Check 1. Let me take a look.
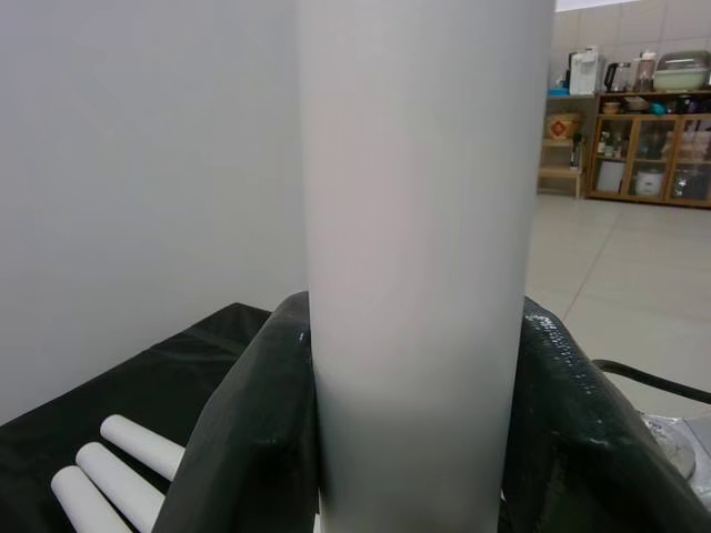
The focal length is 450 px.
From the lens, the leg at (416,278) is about 2.2 inches away.
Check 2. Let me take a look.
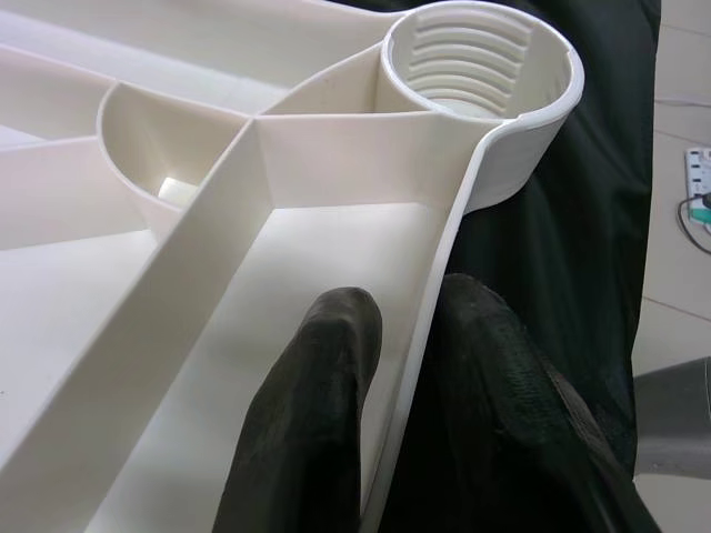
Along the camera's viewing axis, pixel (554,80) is 5.4 inches out.
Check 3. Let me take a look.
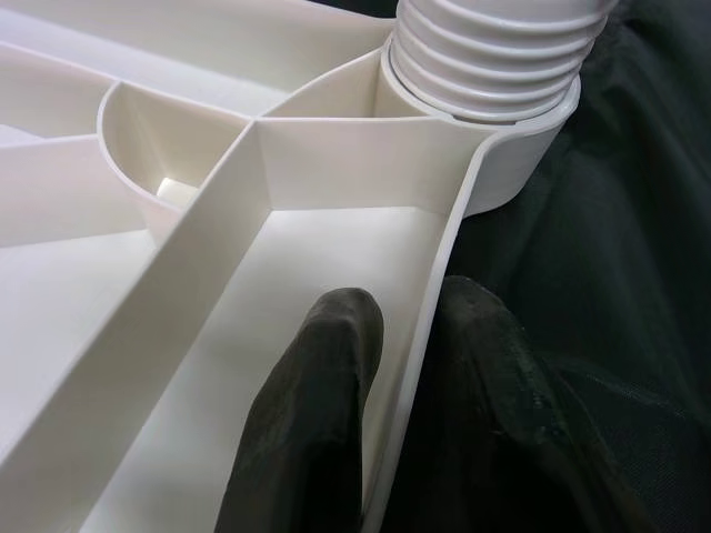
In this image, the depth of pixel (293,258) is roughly 5.9 inches.
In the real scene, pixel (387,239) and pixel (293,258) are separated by 1.2 inches, point to point.
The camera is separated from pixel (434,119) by 4.9 inches.
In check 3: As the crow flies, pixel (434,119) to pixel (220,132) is 2.6 inches.
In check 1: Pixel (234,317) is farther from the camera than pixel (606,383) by 26.0 inches.
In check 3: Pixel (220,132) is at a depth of 5.5 inches.
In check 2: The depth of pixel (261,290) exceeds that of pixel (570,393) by 2.9 inches.
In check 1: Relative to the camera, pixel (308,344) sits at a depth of 2.7 inches.
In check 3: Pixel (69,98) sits 5.9 inches from the camera.
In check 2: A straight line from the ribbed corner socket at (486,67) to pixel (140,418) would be 6.0 inches long.
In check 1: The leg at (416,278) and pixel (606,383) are 1.2 inches apart.
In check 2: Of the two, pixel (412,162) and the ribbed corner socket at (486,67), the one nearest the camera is pixel (412,162).
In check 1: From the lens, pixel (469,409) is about 2.4 inches away.
